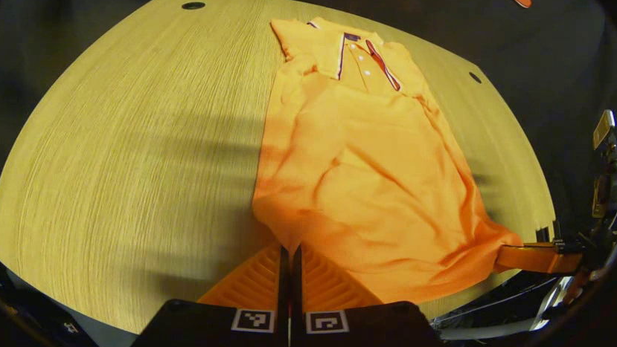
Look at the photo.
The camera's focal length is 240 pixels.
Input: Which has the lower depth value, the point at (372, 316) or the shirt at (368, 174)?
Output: point at (372, 316)
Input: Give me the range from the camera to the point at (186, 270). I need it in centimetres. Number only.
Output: 16.8
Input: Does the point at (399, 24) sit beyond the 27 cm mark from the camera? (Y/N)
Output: Y
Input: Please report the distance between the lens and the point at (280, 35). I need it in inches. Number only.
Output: 14.1
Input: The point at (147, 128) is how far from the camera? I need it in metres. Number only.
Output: 0.217
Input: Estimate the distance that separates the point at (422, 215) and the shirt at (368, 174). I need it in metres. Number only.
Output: 0.082
